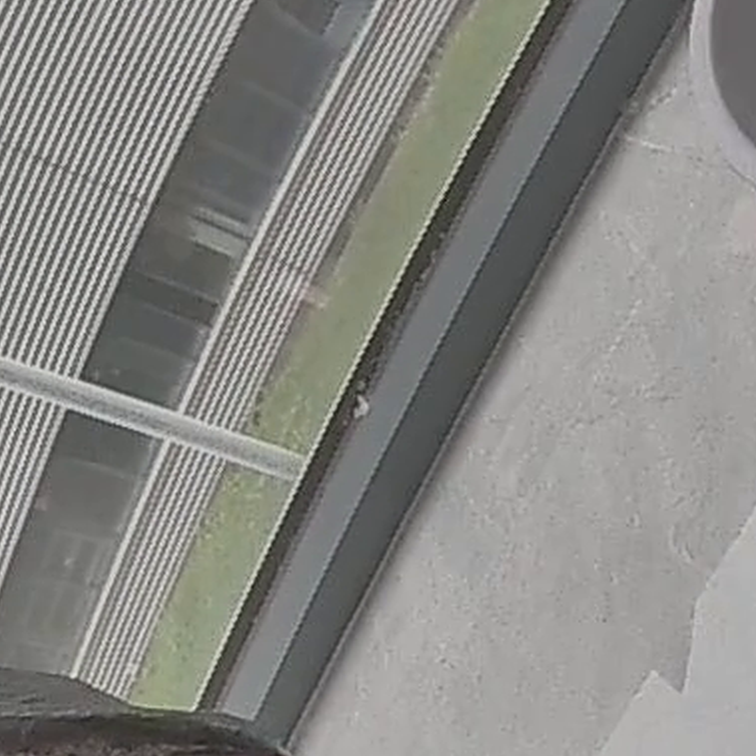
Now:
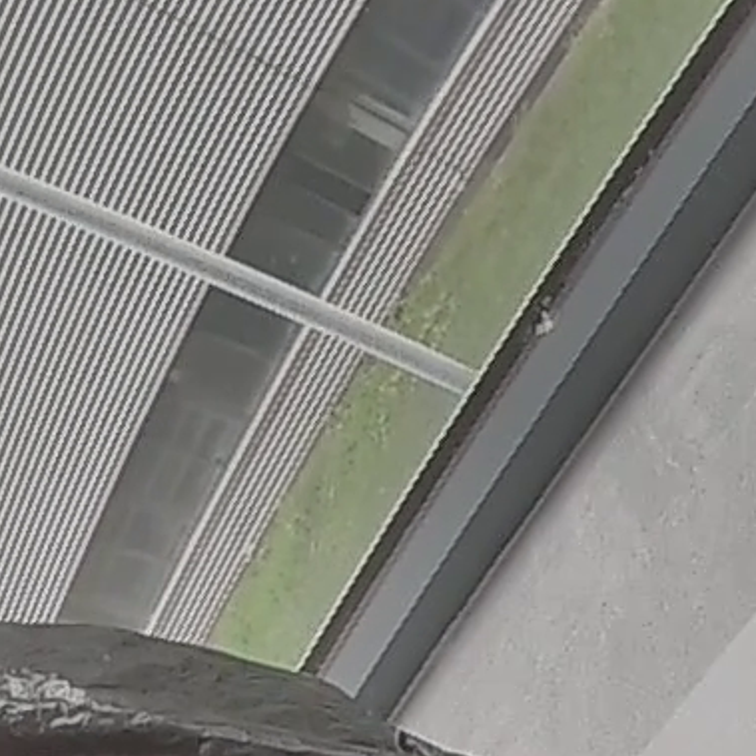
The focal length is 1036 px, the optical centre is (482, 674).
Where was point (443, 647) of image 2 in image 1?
[305, 722]
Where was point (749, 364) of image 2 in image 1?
[550, 420]
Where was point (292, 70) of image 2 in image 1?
[128, 190]
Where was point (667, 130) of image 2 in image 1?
[457, 214]
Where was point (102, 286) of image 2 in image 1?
out of view
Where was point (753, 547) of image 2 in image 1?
[570, 588]
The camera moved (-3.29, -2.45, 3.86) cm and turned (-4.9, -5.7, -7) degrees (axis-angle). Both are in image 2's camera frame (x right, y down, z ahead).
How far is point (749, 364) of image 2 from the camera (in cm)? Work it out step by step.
In image 1: (550, 420)
Lens distortion: too large to triangulate
Estimated depth ≈ 67.0 cm
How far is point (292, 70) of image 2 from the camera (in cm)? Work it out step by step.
In image 1: (128, 190)
Lens distortion: too large to triangulate
Estimated depth ≈ 62.9 cm
